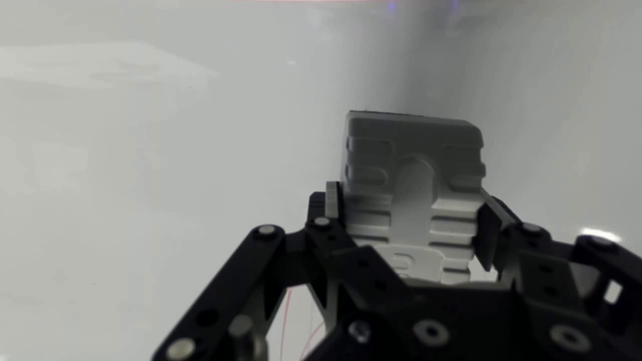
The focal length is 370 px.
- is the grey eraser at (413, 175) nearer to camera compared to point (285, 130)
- Yep
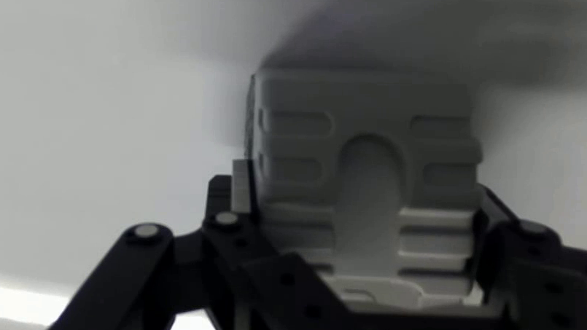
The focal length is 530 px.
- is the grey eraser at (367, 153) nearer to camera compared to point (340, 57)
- Yep
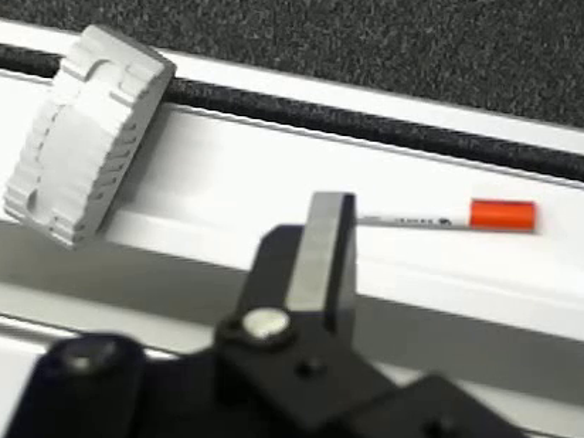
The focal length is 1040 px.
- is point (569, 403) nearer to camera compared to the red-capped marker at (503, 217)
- Nope
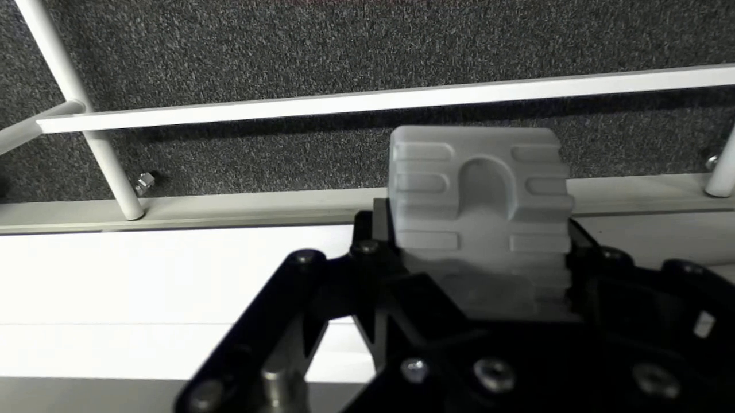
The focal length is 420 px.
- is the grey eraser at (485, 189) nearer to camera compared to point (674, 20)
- Yep
